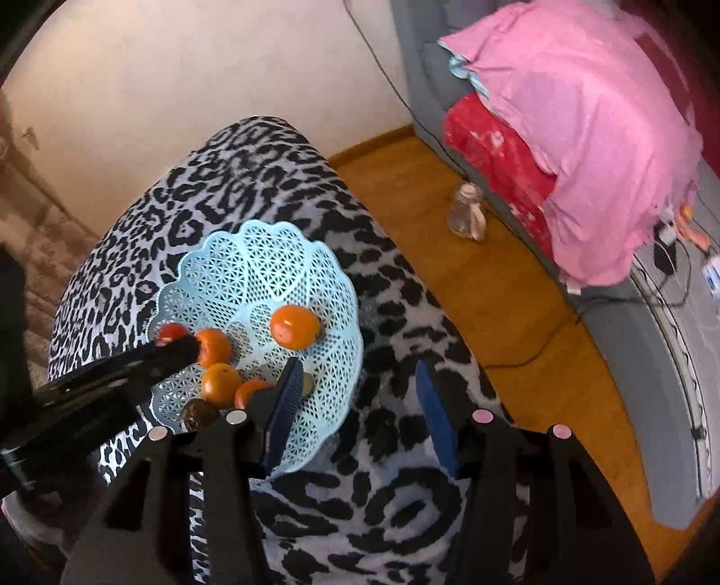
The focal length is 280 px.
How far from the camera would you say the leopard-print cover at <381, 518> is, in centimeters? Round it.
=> Approx. 16 centimeters
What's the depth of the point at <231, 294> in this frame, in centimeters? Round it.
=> Approx. 26 centimeters
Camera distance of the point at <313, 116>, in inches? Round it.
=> Approx. 41 inches
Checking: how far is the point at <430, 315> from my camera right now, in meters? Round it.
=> Approx. 0.23 meters
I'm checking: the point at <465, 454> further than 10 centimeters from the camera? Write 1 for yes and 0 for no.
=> 0
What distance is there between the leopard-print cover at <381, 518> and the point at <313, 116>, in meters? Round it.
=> Approx. 1.33 meters
